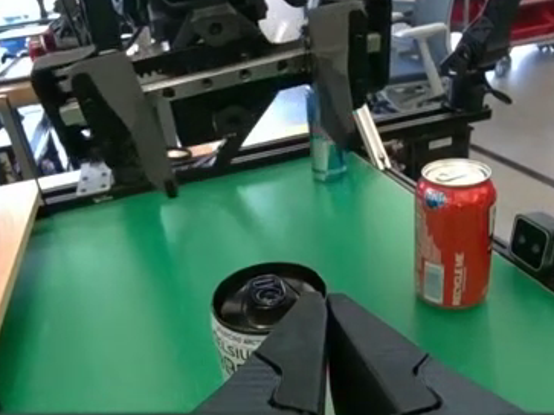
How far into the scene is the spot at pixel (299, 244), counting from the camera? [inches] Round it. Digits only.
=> 23
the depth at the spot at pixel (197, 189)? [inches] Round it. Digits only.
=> 29
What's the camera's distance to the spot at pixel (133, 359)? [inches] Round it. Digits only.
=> 17
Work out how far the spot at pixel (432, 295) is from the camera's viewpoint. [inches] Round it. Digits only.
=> 17
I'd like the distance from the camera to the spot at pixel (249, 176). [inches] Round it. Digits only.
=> 30
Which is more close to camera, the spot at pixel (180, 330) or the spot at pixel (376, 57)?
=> spot at pixel (376, 57)
